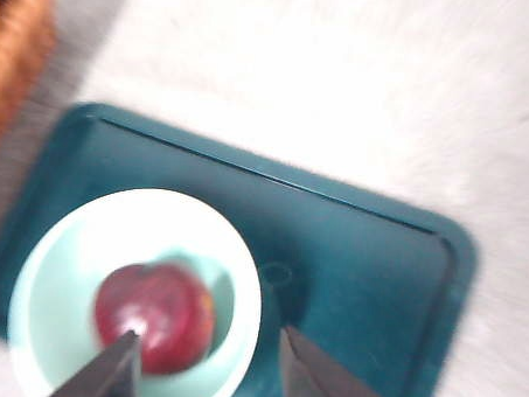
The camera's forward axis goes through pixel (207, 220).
[request] Estimate the position of the plum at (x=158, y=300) with respect to the gripper's fingertips: three numbers x, y, z in centimeters, camera axes x right, y down, z forward.
[reply] (-2.4, 0.8, 12.3)
